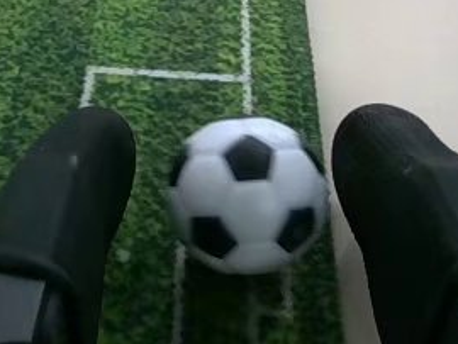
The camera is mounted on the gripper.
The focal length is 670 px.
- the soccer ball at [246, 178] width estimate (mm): 23
